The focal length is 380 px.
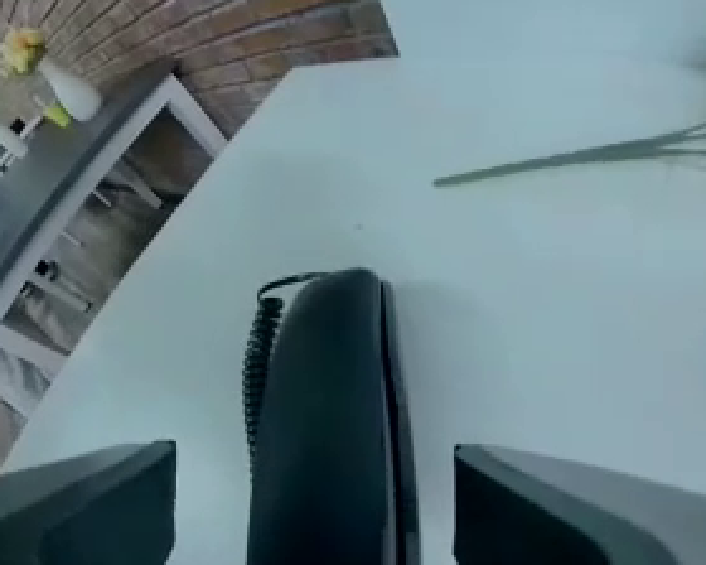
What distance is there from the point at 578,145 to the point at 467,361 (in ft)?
0.529

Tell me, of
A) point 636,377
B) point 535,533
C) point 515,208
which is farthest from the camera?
point 515,208

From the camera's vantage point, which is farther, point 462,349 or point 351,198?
point 351,198

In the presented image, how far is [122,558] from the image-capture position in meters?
0.060

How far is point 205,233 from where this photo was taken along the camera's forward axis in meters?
0.333

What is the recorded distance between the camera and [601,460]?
0.139 m

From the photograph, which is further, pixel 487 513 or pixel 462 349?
pixel 462 349

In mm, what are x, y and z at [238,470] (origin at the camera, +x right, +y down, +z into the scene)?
(-64, 108, 199)

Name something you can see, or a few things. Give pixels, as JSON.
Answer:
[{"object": "glossy black telephone handset", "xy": [326, 508]}]

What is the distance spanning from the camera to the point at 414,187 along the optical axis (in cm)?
26.1

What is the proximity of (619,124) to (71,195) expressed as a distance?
3.051 ft

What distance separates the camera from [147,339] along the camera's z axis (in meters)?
0.288

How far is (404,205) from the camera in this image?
0.839 feet

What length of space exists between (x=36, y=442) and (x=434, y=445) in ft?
1.186

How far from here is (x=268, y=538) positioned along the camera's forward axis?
11.2 centimetres

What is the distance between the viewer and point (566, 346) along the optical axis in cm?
17.0

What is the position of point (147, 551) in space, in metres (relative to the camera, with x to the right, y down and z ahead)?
(-0.044, 0.060, 0.067)

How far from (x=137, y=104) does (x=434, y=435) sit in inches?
36.29
